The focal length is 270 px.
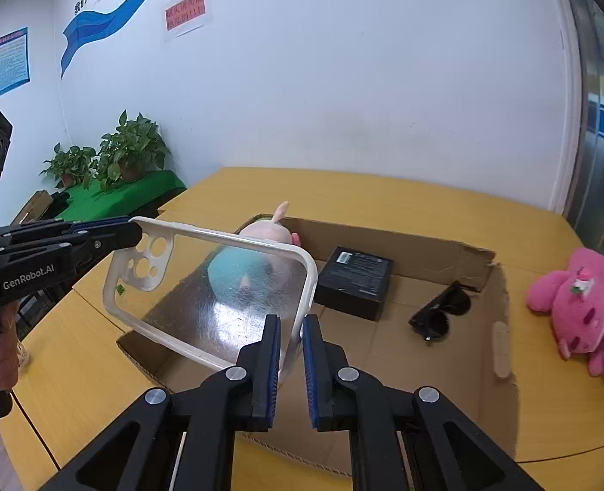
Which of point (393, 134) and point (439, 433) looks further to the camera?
point (393, 134)

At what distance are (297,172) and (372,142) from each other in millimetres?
283

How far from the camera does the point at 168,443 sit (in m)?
0.050

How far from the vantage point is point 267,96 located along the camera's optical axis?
82.2 centimetres

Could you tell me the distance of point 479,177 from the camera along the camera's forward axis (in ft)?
2.280

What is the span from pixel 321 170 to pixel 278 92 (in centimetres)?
32.1

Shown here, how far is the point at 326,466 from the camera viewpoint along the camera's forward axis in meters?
0.200

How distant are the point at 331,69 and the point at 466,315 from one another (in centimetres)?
76.2

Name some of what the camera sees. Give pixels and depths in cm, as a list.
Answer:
- open brown cardboard box [500,341]: 22.7 cm

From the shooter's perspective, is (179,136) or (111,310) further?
(179,136)

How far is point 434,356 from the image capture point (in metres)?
0.297

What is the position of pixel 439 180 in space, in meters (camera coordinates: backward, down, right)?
(-0.766, -0.212, 0.450)

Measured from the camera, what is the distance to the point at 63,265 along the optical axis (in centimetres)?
9.4

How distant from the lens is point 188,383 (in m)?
0.289

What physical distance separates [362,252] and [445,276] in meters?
0.150

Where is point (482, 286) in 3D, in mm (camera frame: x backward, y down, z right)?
(-366, 67, 306)

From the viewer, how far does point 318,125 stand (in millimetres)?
826
